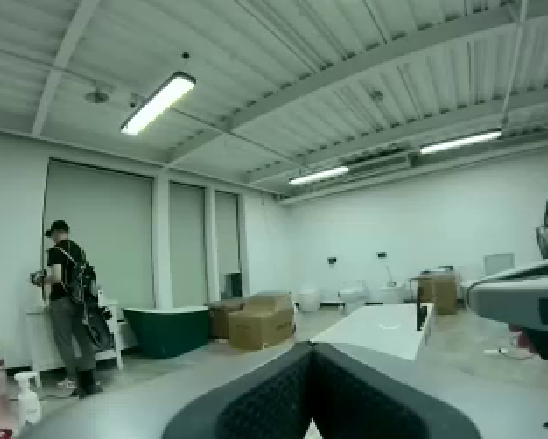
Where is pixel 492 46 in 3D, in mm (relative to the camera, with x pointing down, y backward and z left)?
(-1707, -1775, -2069)

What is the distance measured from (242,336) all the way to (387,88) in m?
3.613

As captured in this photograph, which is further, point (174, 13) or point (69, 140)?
point (69, 140)

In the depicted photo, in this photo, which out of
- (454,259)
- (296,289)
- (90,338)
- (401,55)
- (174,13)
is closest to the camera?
(174,13)

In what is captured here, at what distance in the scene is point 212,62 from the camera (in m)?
2.198

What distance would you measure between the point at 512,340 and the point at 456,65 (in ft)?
10.030

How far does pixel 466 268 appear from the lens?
158.77 inches

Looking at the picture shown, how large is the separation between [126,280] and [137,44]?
3.063 m

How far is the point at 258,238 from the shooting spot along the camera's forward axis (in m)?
5.759

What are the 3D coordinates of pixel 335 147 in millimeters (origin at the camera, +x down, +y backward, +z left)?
(-1189, -4195, -993)

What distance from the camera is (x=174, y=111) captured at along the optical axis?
2652 mm

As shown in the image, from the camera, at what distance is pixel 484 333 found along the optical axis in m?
2.481

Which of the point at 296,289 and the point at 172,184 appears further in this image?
the point at 296,289

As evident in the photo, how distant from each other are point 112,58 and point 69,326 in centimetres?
244.8

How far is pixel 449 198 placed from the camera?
4.326 metres

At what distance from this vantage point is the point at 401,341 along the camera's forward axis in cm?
148.9

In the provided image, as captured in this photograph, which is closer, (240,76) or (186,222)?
(240,76)

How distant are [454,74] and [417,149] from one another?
185.9 cm

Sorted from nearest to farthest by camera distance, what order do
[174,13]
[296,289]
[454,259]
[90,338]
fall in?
[174,13]
[90,338]
[454,259]
[296,289]

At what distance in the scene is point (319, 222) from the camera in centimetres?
607.6

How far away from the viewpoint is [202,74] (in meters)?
2.353

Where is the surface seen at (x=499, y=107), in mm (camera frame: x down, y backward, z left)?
(-1498, -2601, -2931)

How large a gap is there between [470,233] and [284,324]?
364.4cm
